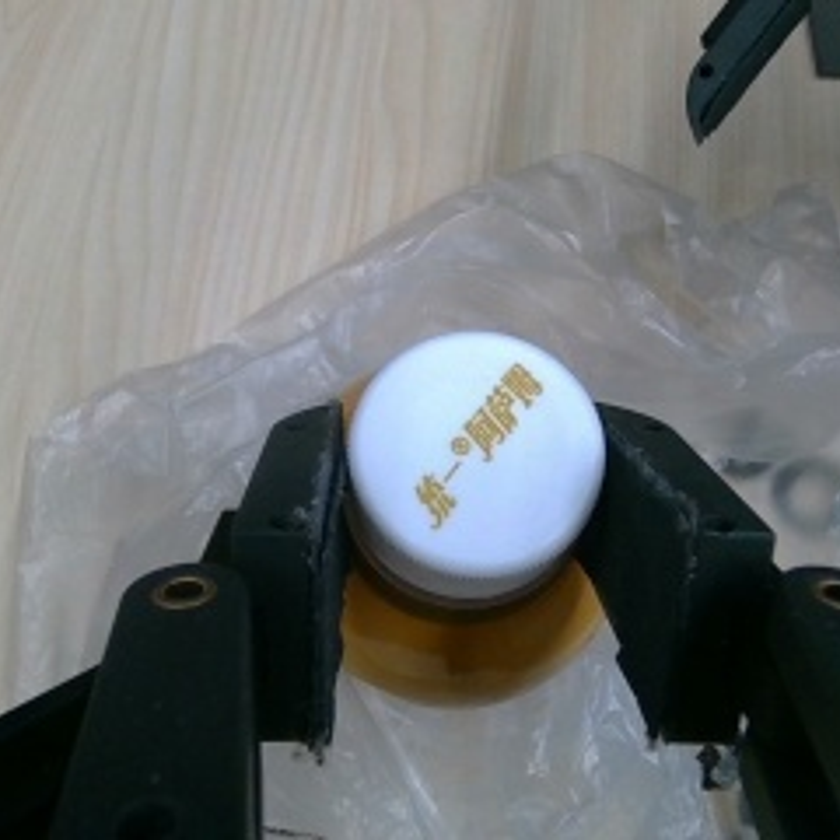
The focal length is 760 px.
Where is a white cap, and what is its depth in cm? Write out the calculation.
Pixel: (474, 432)
Endpoints: (351, 469), (600, 469)
Size in the image = 600 - 351 = 249 px
True size: about 2.4 cm
Distance = focal length * true size / size in the image = 760 * 2.4 / 249 = 7.3 cm
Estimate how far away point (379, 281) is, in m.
0.24
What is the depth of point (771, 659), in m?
0.07
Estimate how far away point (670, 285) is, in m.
0.24
